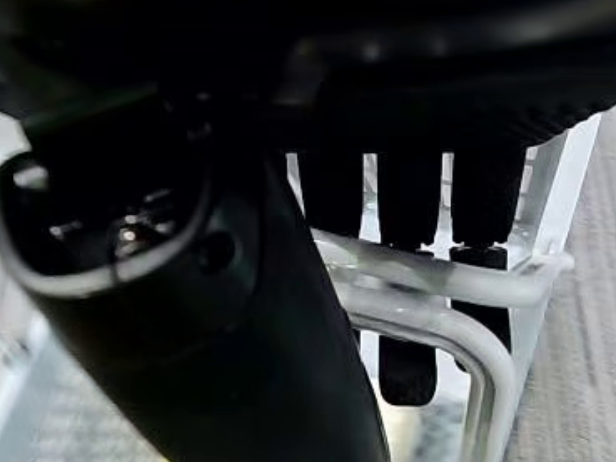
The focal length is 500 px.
1. Calculate the distance from point <287, 287> to point <74, 261>. Answer in millimetres.
23 mm
2. Roughly how much farther back than point <321, 392> is point <611, 416>?
(A) 462 mm
(B) 832 mm
(A)
3. What is the depth value of point <74, 261>?
(A) 33 mm
(B) 57 mm
(B)
4. So how far away from us is point <5, 404> in this picture?
(A) 327 mm
(B) 1989 mm
(C) 596 mm
(D) 1089 mm
(A)
5. Tell me the distance between the camera and point <334, 377>.
(A) 24 mm
(B) 41 mm
(C) 71 mm
(D) 121 mm
(C)
